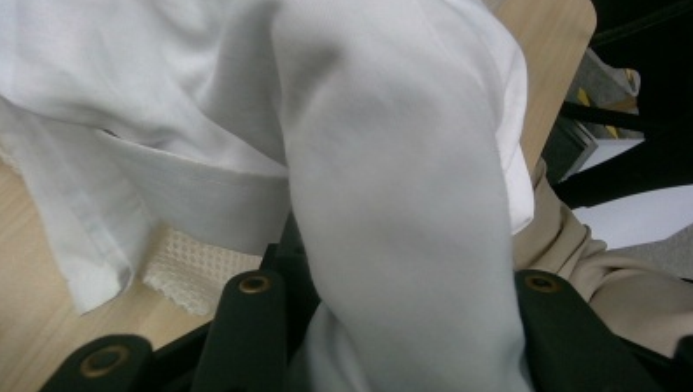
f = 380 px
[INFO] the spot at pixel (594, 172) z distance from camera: 57.5 centimeters.
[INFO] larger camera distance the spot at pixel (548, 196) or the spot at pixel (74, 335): The spot at pixel (548, 196).
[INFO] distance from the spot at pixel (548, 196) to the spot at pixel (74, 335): 45.4 centimeters.
